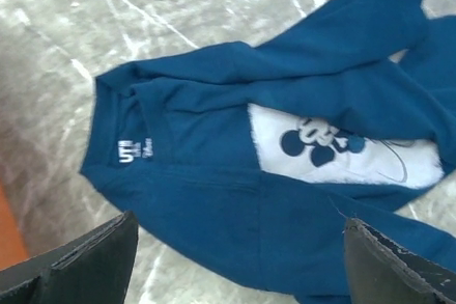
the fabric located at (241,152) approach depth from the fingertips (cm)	19
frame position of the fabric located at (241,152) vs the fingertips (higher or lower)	higher
